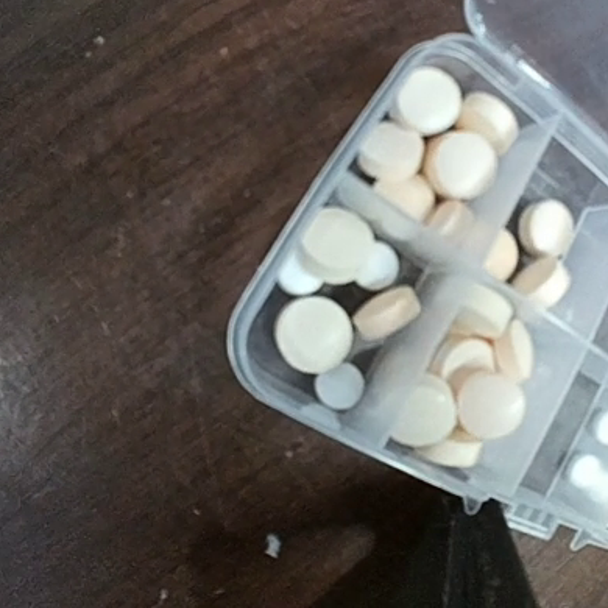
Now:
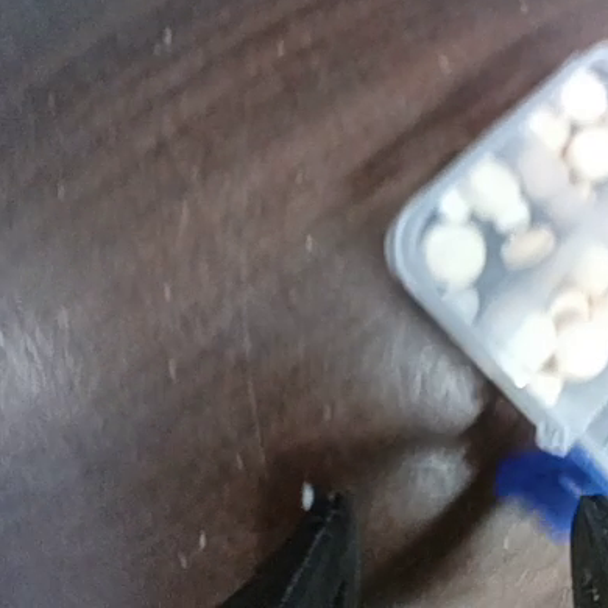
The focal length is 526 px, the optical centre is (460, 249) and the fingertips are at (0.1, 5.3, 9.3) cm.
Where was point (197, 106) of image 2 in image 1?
[131, 118]
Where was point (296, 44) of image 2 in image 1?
[241, 45]
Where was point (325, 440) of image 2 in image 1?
[288, 483]
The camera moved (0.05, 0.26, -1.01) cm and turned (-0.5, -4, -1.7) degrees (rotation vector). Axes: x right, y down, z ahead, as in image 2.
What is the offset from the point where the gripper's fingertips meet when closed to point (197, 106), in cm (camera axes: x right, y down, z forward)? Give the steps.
Match in image 1: (131, 118)
Lens distortion: too large to triangulate
Depth ≈ 8.7 cm
Right of the camera ≈ -4.9 cm
Down from the camera ≈ -2.7 cm
From the fingertips = (right, down, depth) − fingertips = (-4.9, -2.7, 8.7) − (0.1, 5.3, 9.3) = (-5.0, -8.0, -0.6) cm
Is that point where the fingertips would close? no
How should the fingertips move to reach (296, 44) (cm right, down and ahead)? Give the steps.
Match in image 1: (241, 45)
Lens distortion: too large to triangulate
Depth ≈ 9.4 cm
Right of the camera ≈ -3.2 cm
Down from the camera ≈ -4.0 cm
From the fingertips = (right, down, depth) − fingertips = (-3.2, -4.0, 9.4) − (0.1, 5.3, 9.3) = (-3.3, -9.3, 0.1) cm
Is that point where the fingertips would close? no
